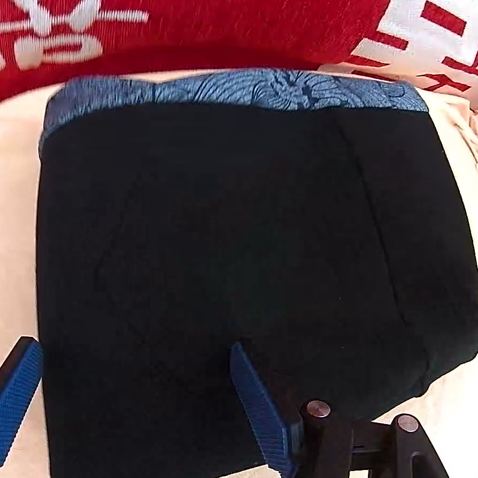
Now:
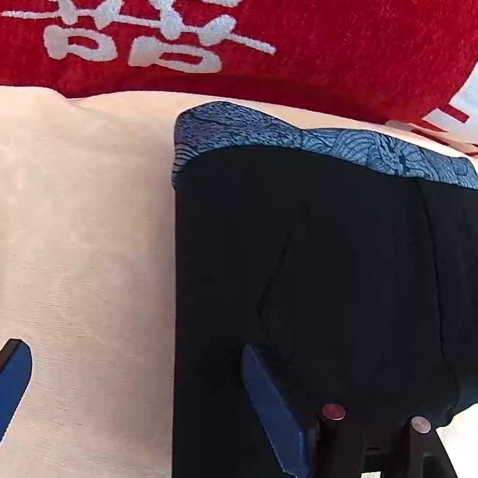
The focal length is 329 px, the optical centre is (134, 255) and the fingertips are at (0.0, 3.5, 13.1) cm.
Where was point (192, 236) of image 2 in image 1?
[45, 215]
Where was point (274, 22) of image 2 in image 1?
out of view
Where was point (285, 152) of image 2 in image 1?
[133, 110]
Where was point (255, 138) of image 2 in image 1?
[97, 103]
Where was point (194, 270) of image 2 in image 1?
[47, 248]
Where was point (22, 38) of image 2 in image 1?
out of view
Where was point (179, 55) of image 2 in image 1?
[59, 47]
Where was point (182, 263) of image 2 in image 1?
[42, 241]
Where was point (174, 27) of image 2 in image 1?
[44, 22]
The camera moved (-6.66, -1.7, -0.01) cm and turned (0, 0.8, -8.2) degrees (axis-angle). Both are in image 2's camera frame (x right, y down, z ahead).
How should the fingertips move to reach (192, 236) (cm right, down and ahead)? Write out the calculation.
Same point in image 1: (45, 215)
Lens distortion: small
With the camera's turn undone = (45, 215) rotated by (0, -0.8, 8.2) degrees = (47, 202)
Shift in x = 47 - 192 = -145 px
Pixels from centre = 47 - 134 = -87 px
Depth = (focal length * move right - pixels from centre * move ahead) / shift = (329 * (-6.66) - (-87) * (-0.01)) / (-145) = (-2191.14 - 0.87) / (-145) = -2192.01 / (-145) = 15.1 cm
Right of the camera = (x - centre x) * depth / focal length = (192 - 134) * 15.1 / 329 = 2.7 cm
Down from the camera = (y - centre y) * depth / focal length = (236 - 255) * 15.1 / 329 = -0.9 cm
Offset = (right, down, depth) - fingertips = (2.7, -0.9, 15.1) - (0.0, 3.5, 13.1) = (2.7, -4.4, 2.0) cm
Between the fingers? no
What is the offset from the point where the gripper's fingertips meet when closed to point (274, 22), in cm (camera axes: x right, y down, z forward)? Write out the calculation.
Same point in image 1: out of view, so can't triangulate
Depth ≈ 16.1 cm
Right of the camera ≈ 9.2 cm
Down from the camera ≈ -15.3 cm
Offset = (right, down, depth) - fingertips = (9.2, -15.3, 16.1) - (0.0, 3.5, 13.1) = (9.2, -18.8, 3.0) cm
Between the fingers? no
